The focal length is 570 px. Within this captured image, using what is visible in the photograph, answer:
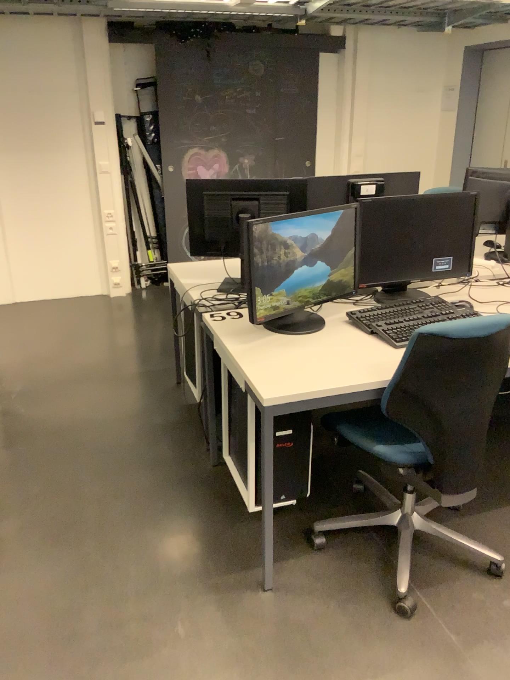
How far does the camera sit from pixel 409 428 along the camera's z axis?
177 cm

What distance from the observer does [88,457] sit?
264 cm

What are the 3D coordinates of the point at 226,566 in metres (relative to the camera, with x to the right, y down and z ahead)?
(-0.10, 0.82, 2.00)

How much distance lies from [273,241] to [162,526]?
117 centimetres

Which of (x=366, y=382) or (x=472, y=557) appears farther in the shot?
(x=472, y=557)

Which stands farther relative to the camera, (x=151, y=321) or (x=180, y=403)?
(x=151, y=321)

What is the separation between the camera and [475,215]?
9.09 feet

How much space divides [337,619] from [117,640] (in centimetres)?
68

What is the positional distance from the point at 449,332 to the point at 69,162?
388 centimetres

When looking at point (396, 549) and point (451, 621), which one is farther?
point (396, 549)

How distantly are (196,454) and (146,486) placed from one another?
31 cm

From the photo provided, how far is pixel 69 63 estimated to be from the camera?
436cm

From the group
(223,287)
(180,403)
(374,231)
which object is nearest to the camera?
(374,231)

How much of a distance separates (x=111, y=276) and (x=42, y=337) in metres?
1.06

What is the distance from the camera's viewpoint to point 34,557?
6.68 ft

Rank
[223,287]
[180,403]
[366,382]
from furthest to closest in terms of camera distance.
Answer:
[180,403], [223,287], [366,382]

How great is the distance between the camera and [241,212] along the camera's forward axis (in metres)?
2.56

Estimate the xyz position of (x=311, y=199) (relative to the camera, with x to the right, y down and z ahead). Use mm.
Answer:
(261, -612, 2604)

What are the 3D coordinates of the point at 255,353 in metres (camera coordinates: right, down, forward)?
(0.00, 0.07, 1.94)

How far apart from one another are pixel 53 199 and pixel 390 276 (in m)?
3.31

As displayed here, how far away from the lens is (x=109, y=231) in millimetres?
4812

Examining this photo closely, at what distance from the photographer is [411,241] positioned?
7.75ft

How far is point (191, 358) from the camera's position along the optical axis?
9.63 ft
